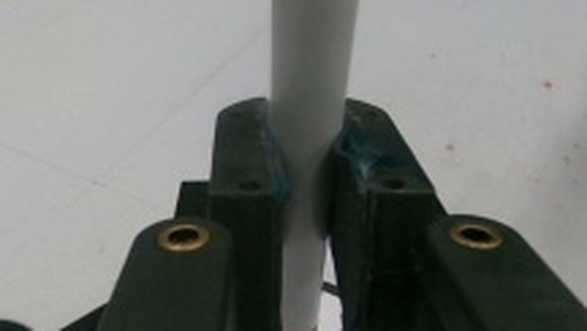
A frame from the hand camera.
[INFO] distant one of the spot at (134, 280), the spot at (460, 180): the spot at (460, 180)
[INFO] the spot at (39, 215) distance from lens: 201 mm
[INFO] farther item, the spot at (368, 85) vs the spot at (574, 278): the spot at (368, 85)
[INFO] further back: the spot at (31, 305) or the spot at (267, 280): the spot at (31, 305)
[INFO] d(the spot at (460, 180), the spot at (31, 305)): 158 mm
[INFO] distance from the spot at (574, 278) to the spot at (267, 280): 149 mm
